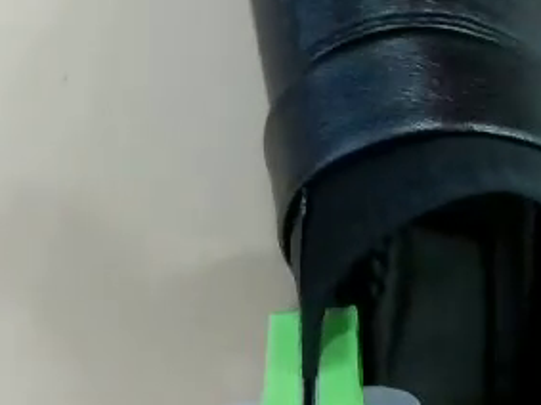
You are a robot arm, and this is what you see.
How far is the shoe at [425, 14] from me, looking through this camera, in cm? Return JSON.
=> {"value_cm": 13.0}
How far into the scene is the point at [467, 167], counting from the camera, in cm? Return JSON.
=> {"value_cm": 11.7}
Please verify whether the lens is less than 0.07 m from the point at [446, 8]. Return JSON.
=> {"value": false}
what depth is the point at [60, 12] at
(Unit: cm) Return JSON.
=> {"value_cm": 20.5}
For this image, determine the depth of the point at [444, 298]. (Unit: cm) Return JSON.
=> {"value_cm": 14.2}
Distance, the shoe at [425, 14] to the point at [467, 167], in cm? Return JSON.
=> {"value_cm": 3.4}
